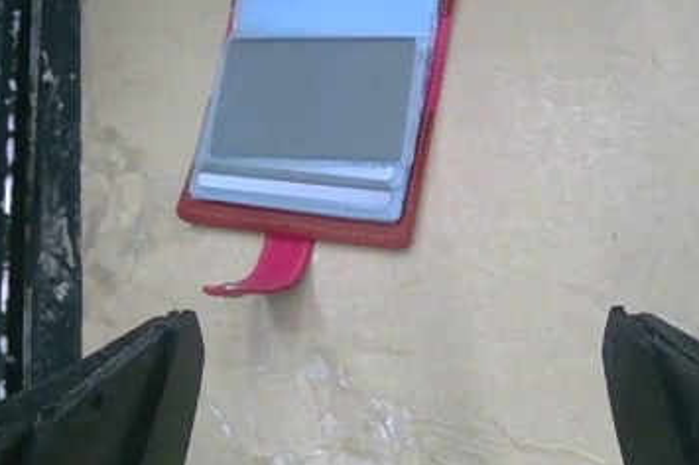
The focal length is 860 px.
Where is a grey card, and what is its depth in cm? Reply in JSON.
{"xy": [316, 97], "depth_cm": 35.6}
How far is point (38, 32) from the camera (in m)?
0.43
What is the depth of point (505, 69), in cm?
35.0
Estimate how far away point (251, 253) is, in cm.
35.3
